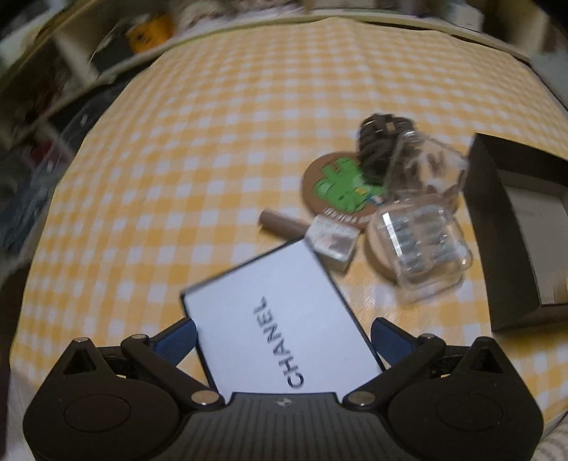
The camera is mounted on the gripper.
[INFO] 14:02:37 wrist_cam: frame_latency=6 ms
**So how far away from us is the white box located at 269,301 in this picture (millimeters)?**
Approximately 144 mm

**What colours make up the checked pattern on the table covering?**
The checked covering is yellow and white.

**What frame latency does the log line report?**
The log line reports a frame latency of 6 ms.

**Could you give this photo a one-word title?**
Tabletop

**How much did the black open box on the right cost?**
I can't tell the price of the black box from a photo.

